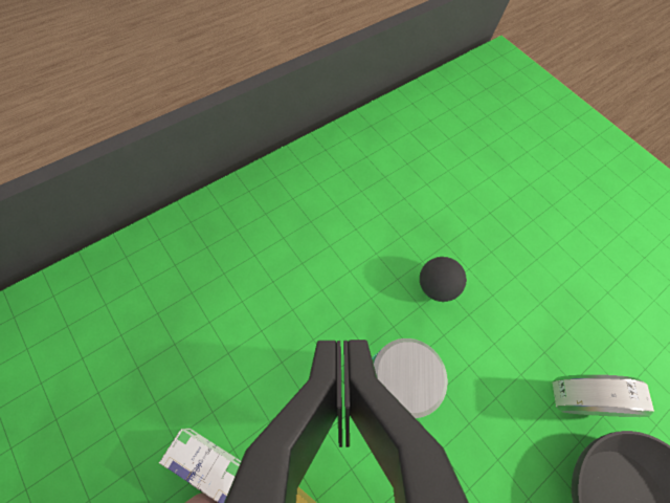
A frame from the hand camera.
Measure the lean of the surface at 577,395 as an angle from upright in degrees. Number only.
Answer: 26
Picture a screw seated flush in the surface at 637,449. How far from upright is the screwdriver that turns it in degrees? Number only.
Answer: 54
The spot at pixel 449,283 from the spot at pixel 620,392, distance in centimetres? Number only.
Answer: 19.0
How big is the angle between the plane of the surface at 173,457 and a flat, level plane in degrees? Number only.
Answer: 0
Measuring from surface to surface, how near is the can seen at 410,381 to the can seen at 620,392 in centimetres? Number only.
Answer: 15.2
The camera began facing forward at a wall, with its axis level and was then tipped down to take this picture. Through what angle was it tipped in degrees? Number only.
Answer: 65
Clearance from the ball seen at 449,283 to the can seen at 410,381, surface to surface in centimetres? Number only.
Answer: 8.4
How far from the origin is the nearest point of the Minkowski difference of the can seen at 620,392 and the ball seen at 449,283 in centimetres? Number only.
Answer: 13.5
